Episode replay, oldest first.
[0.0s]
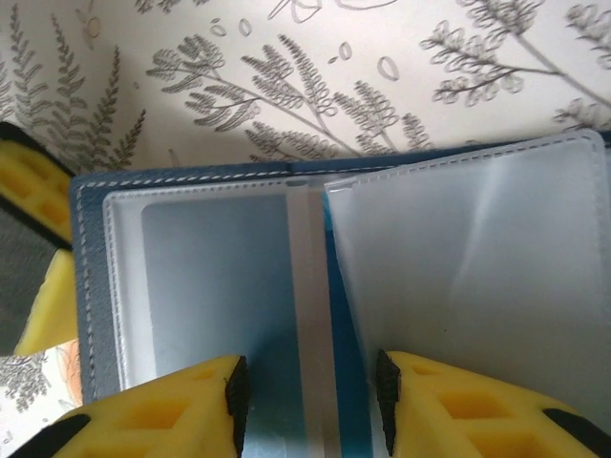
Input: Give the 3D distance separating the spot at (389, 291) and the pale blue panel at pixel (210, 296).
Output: My estimate is 46 millimetres.
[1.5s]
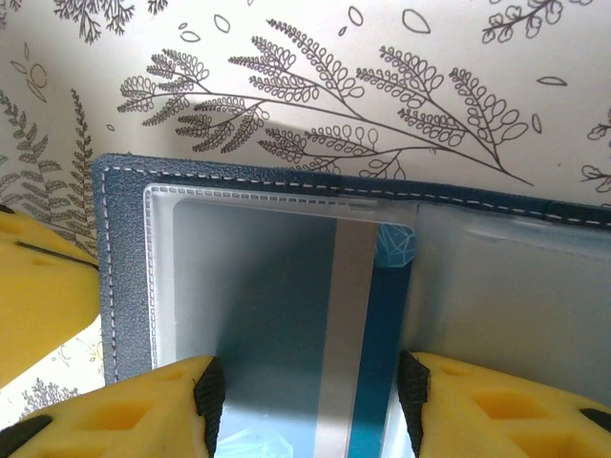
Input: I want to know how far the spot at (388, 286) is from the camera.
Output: The camera is 82 millimetres from the spot at (388, 286).
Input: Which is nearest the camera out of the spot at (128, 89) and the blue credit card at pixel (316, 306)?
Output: Closer: the blue credit card at pixel (316, 306)
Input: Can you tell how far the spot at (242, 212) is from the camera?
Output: About 83 millimetres from the camera.
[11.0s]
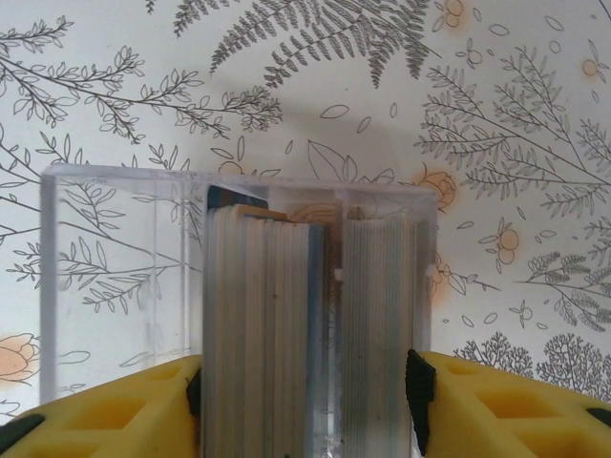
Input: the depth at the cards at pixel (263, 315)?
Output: Approximately 83 millimetres.
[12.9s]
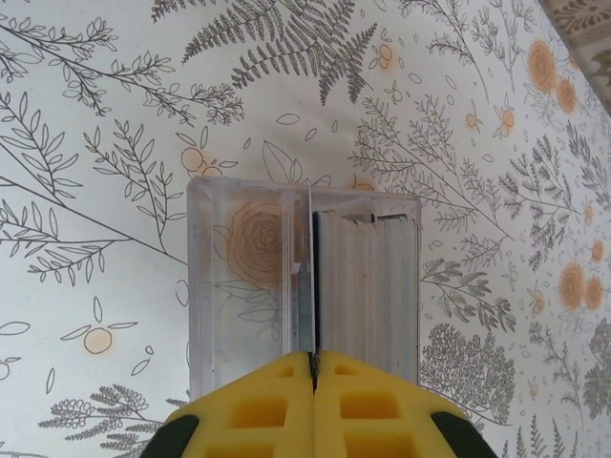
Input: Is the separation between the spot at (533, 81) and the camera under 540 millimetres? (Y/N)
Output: Y
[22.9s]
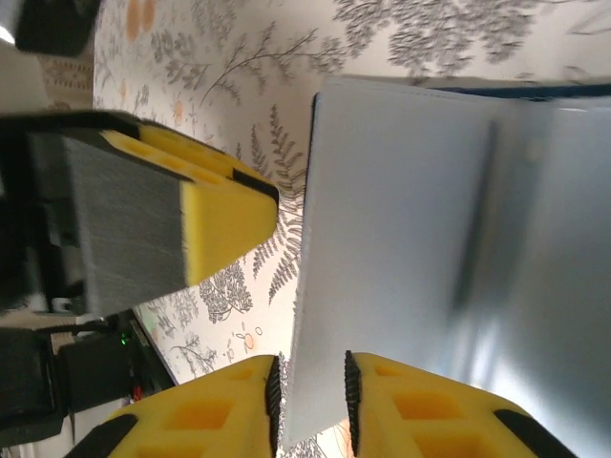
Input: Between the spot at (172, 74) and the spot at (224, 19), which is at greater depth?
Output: Looks like the spot at (172, 74).
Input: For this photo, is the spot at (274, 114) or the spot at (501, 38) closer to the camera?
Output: The spot at (501, 38) is closer.
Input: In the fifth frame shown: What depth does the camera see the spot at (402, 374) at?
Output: Looks like 77 millimetres.
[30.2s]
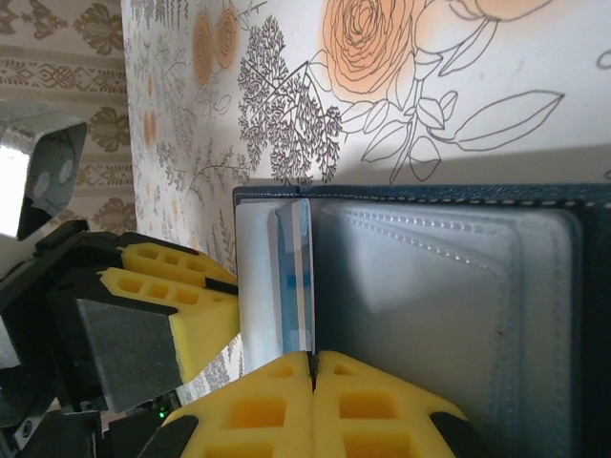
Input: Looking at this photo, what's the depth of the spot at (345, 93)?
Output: Looks like 106 millimetres.
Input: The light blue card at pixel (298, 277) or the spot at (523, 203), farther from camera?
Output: I'd go with the light blue card at pixel (298, 277).
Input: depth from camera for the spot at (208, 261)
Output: Looks like 194 millimetres.
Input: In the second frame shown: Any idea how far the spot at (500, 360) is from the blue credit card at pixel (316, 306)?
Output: My estimate is 41 millimetres.
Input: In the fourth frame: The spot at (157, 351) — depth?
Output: 146 millimetres or so.
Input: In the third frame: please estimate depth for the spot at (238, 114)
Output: Approximately 145 millimetres.
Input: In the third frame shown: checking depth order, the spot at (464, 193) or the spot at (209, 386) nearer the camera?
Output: That's the spot at (209, 386).
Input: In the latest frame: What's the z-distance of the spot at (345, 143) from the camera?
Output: Estimated at 108 millimetres.
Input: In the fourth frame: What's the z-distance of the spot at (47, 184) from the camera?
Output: It's roughly 127 millimetres from the lens.
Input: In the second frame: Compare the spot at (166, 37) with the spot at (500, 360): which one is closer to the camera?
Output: The spot at (500, 360) sits closer.
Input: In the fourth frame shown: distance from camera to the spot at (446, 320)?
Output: The depth is 232 millimetres.
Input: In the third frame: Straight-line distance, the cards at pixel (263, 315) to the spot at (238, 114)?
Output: About 90 millimetres apart.
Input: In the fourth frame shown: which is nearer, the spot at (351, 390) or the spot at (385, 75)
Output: The spot at (351, 390) is in front.
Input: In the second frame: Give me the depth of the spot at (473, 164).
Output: Maybe 80 millimetres.
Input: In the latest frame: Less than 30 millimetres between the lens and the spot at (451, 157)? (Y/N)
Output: N
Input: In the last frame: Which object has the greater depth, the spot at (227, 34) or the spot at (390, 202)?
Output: It's the spot at (227, 34).
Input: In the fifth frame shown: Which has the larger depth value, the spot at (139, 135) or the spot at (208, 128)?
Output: The spot at (208, 128) is more distant.
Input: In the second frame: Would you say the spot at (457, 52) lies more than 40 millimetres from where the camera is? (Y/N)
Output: Y
